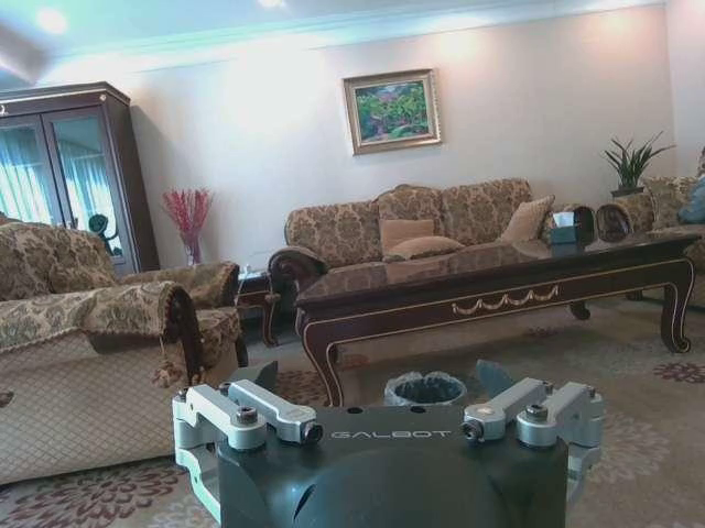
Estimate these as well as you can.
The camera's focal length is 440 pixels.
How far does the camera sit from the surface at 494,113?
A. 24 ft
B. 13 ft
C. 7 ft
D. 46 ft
B. 13 ft
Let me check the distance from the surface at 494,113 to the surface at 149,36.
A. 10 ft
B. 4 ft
A. 10 ft
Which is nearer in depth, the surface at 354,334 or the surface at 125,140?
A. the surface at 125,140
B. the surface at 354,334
B. the surface at 354,334
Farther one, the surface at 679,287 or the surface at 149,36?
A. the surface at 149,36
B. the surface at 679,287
A. the surface at 149,36
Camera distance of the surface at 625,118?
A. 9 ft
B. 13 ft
B. 13 ft
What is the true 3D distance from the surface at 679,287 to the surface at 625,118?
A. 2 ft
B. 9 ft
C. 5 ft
B. 9 ft
